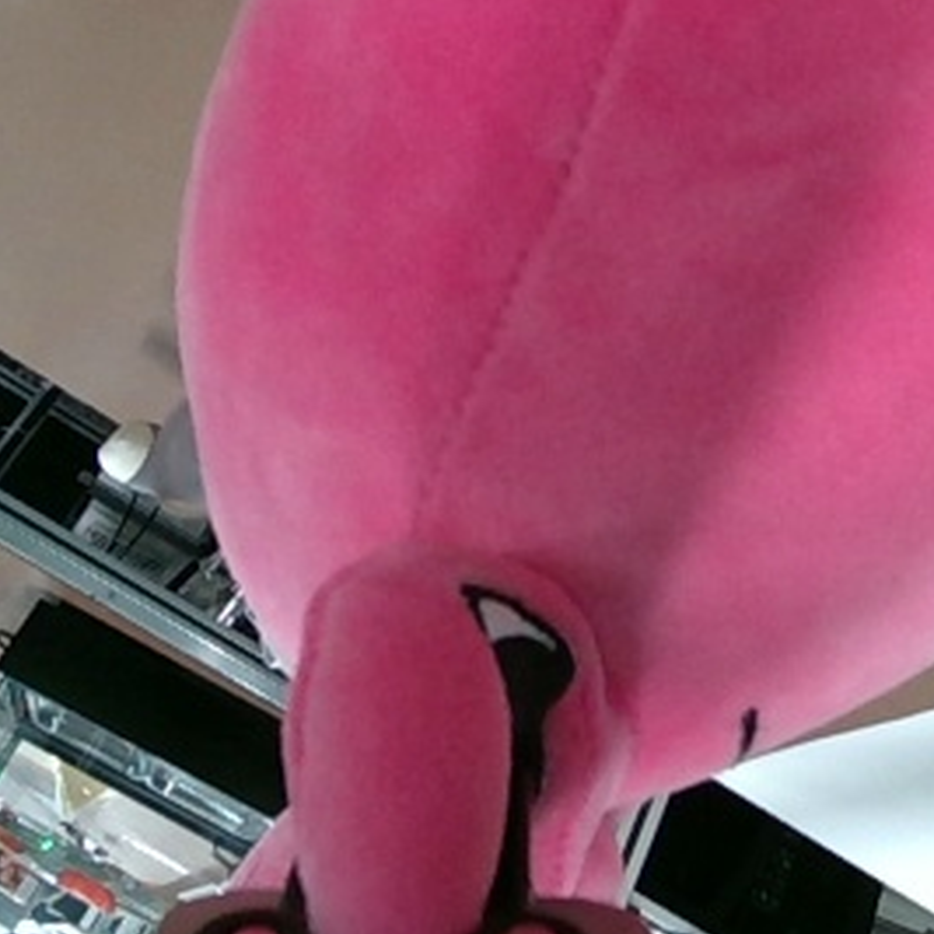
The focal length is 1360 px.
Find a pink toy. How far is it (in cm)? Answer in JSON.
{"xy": [704, 180], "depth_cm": 14.9}
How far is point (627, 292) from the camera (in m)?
0.147
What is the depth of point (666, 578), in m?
0.147
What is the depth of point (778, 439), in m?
0.148
